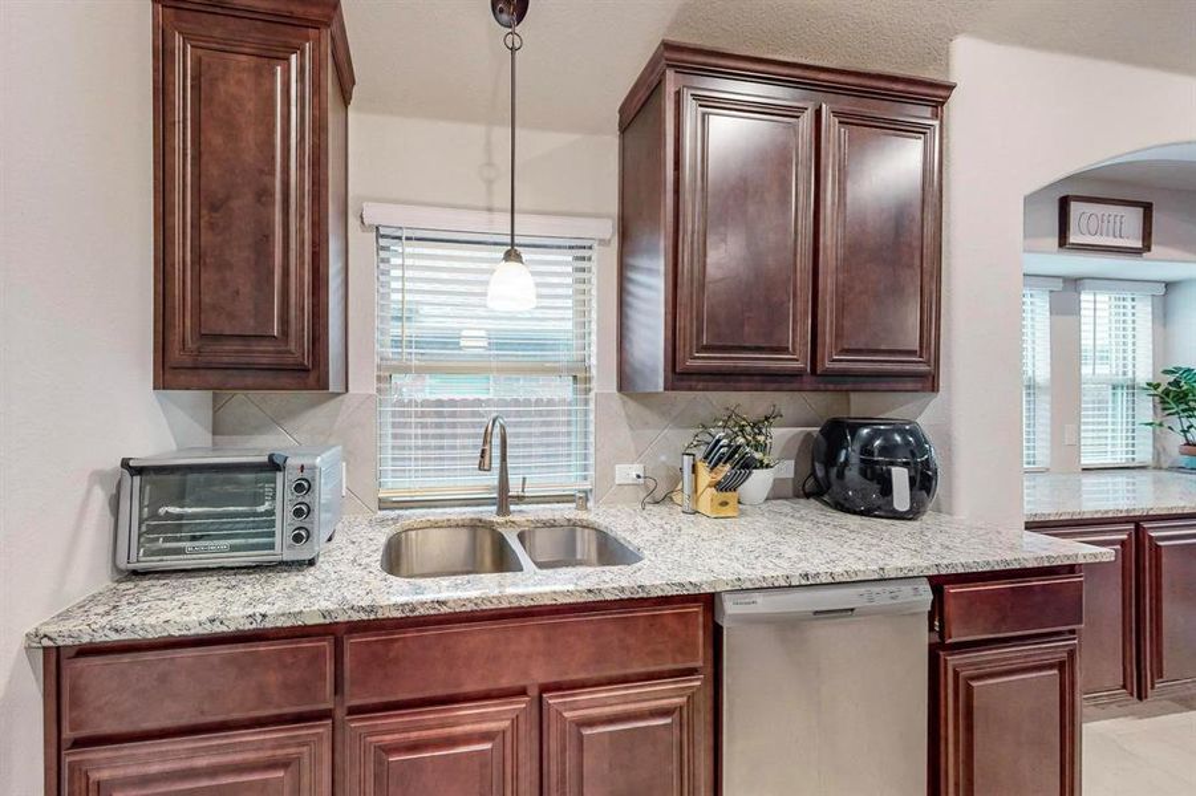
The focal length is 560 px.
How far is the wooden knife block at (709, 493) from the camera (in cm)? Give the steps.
Opposite edges: (672, 495), (739, 495)
Real span ≈ 24.2 cm
Span in the image = 739 − 672 = 67 px
Distance = focal length × real span ÷ span in the image = 560 × 24.2 ÷ 67 = 202.3 cm
